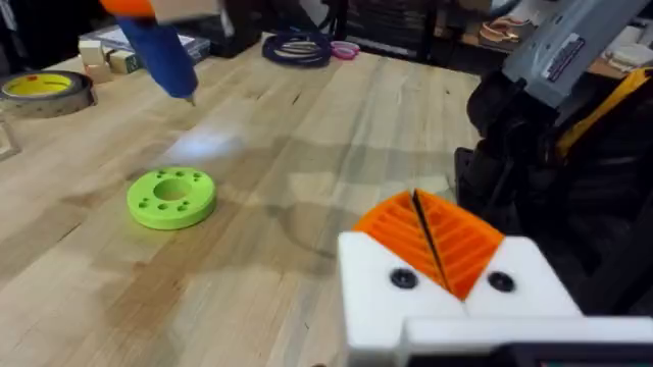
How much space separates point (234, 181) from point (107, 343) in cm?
21.8

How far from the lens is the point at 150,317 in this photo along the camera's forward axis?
0.983 ft

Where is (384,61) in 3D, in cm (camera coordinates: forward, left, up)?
(87.3, -14.2, 29.5)

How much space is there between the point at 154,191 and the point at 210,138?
0.146m

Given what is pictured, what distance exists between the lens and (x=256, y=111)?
0.602 metres

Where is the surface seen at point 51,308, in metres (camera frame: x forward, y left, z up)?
(0.296, 0.217, -0.097)

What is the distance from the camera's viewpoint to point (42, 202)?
0.387m

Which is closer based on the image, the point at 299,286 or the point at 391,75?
the point at 299,286

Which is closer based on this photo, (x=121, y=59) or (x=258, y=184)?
(x=258, y=184)

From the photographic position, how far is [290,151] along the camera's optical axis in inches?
20.50

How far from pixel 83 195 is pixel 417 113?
52.7 cm

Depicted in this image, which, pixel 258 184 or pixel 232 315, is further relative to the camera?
pixel 258 184

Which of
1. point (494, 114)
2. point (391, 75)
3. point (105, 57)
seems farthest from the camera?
point (391, 75)

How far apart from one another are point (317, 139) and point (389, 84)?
0.290 m

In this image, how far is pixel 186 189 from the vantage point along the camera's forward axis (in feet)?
1.351

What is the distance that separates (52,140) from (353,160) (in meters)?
0.393

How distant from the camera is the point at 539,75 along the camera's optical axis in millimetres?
360

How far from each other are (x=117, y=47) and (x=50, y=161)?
31.9 centimetres

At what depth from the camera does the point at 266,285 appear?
13.29 inches

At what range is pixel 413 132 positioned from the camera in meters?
0.612

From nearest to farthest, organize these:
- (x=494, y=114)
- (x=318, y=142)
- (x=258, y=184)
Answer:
1. (x=494, y=114)
2. (x=258, y=184)
3. (x=318, y=142)

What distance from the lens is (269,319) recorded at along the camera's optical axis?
12.29 inches

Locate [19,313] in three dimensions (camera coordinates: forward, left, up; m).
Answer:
(0.290, 0.237, -0.099)
